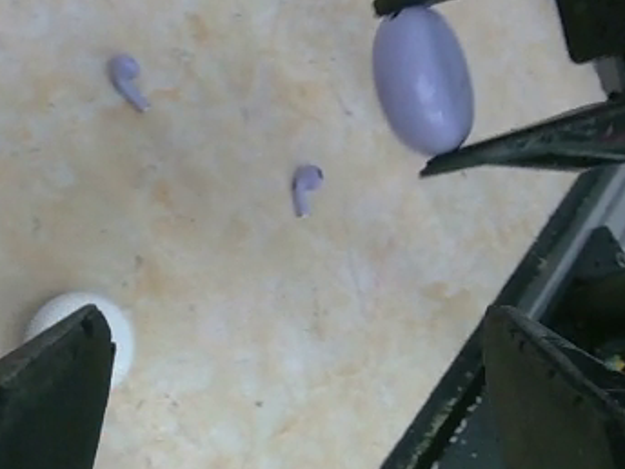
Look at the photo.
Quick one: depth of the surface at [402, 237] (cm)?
Around 49.2 centimetres.

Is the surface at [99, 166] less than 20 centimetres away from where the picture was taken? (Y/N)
N

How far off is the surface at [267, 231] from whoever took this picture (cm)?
Approximately 42.0 centimetres.

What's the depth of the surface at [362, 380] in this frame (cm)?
Depth: 43.6 centimetres.

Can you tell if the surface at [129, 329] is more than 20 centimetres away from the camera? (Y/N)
Y

